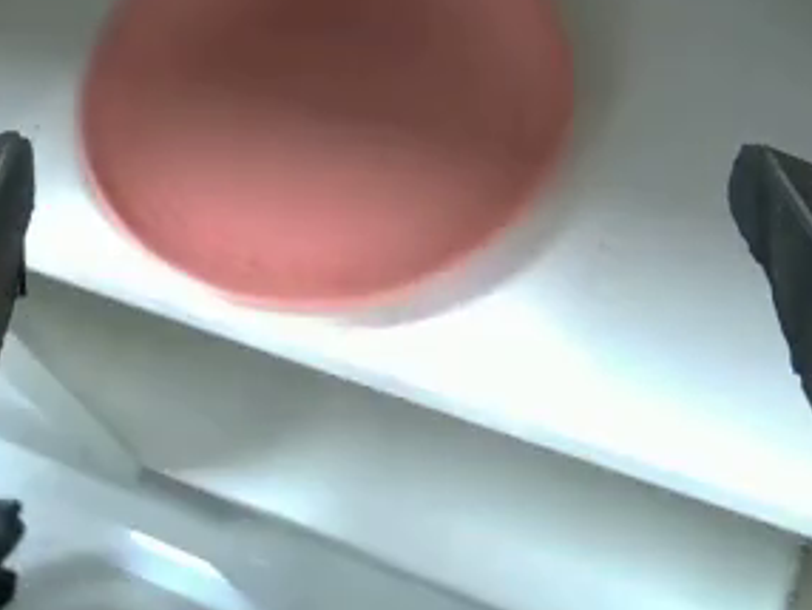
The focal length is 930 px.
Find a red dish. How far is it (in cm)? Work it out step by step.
Location: (333, 92)
Endpoints: (83, 104), (572, 104)
Apparent span = 572 - 83 = 489 px
Physical span ≈ 17.6 cm
Distance from the camera = focal length · physical span / apparent span = 930 · 17.6 / 489 = 33.5 cm
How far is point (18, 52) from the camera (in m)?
0.38
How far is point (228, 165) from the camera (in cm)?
32.5
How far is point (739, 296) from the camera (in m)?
0.28
